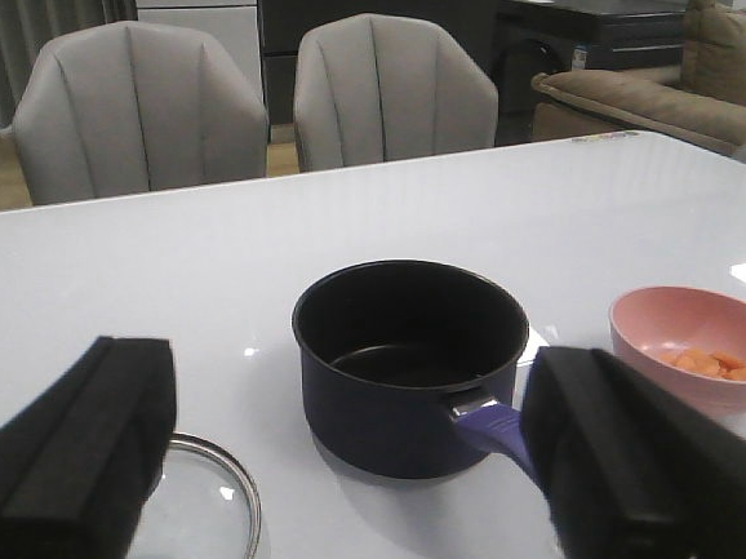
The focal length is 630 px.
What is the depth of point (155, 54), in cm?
131.9
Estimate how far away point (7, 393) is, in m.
0.523
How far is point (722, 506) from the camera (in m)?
0.068
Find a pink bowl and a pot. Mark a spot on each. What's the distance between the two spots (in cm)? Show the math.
Pink bowl: pixel (656, 319), depth ≈ 55.2 cm
Pot: pixel (412, 345), depth ≈ 55.3 cm
Offset across the image ≈ 21.2 cm
Depth offset = 55.3 - 55.2 = 0.1 cm
Distance = √(offset across the image² + depth offset²) = √(21.2² + 0.1²) = 21.2 cm
